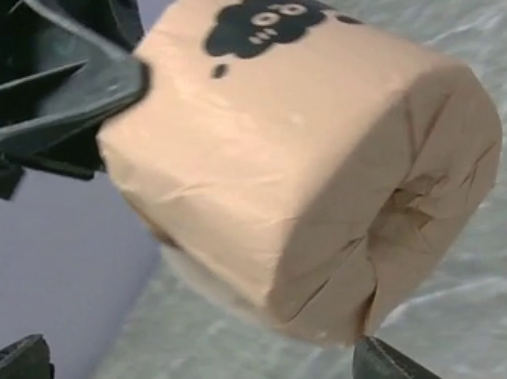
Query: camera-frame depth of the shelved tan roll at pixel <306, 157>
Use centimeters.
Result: 17.1
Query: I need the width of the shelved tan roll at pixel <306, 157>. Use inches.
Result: 4.9
